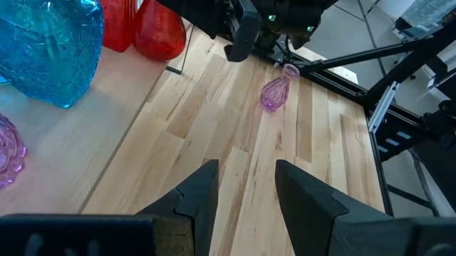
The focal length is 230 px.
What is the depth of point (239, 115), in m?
0.508
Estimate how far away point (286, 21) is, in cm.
28.7
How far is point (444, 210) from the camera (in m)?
1.877
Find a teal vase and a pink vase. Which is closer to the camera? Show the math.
Teal vase: at (51, 28), depth ~ 16.2 cm
Pink vase: at (274, 92), depth ~ 51.7 cm
Depths: 16.2 < 51.7
Closer to the camera: teal vase
